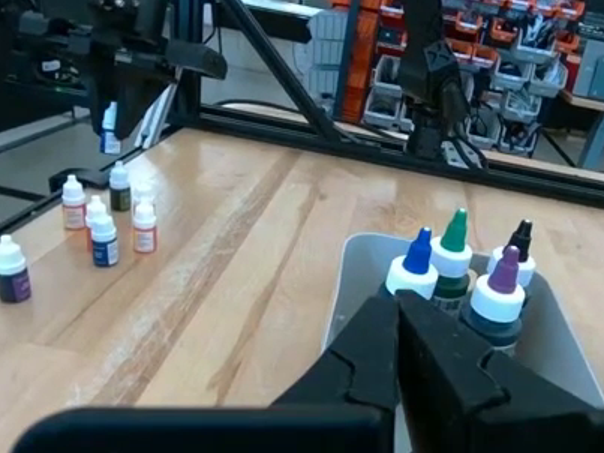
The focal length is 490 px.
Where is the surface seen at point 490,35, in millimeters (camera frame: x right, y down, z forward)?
(821, -830, 2035)

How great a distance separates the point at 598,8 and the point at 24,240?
13.391 feet

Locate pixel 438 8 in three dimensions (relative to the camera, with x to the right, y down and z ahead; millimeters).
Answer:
(171, -273, 593)

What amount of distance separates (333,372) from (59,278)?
0.37m

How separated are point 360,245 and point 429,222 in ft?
0.79

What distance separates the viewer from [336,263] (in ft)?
1.49

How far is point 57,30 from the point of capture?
17.88 inches

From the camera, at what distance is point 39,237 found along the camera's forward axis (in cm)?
43.9

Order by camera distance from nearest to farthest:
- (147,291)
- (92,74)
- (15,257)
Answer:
(15,257) < (147,291) < (92,74)

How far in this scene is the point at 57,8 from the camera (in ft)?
1.28

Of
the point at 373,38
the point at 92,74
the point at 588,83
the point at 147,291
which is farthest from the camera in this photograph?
the point at 373,38

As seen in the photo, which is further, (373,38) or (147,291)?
(373,38)

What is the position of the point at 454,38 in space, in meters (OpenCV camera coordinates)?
(0.680, -0.835, 2.098)

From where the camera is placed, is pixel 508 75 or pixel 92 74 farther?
pixel 508 75

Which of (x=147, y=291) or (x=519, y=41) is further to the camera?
(x=519, y=41)

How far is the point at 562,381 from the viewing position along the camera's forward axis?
0.800 feet

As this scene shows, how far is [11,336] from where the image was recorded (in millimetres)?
330

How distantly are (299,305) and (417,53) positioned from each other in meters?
0.40

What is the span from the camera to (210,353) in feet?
1.10

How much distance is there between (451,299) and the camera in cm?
28.3

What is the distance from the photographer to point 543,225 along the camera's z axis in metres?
0.58

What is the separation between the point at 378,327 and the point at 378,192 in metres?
0.54

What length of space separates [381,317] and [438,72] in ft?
1.97
